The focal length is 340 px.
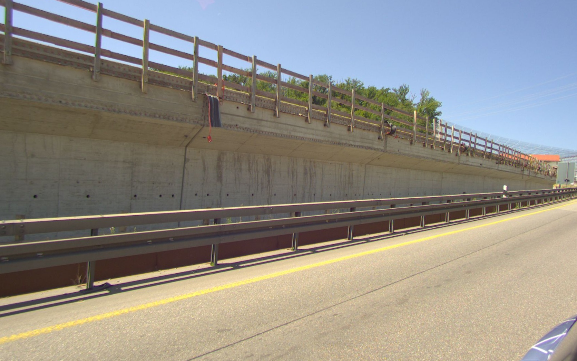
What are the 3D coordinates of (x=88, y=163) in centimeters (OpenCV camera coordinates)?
(-513, -41, 848)

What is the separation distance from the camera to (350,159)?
16196mm

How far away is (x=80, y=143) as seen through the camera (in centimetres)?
833

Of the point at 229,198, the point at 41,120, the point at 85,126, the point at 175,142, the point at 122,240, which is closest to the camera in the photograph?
the point at 41,120

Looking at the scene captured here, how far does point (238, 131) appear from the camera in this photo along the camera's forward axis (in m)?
10.6

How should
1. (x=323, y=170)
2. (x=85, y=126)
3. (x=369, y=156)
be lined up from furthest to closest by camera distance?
(x=369, y=156)
(x=323, y=170)
(x=85, y=126)

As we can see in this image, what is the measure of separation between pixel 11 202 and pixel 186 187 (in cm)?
439

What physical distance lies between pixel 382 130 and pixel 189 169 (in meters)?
9.63

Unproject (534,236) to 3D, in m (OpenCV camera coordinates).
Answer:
(6.42, 1.42, 9.42)

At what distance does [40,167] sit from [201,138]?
4.15m

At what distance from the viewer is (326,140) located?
1355 cm

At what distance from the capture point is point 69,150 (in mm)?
8183

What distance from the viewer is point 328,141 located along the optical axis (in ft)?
44.8

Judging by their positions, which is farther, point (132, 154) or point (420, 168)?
point (420, 168)

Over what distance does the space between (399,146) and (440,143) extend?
5.20m

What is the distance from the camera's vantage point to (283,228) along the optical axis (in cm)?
661

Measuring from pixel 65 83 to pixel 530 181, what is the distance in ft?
181

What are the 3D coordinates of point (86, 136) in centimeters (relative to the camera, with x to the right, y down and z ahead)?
(-512, -107, 837)

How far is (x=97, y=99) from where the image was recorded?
25.0ft

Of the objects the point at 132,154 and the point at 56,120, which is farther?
the point at 132,154

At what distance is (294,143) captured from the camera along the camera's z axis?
12.7 metres

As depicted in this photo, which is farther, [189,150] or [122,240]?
[189,150]

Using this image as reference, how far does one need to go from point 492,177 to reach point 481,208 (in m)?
19.0
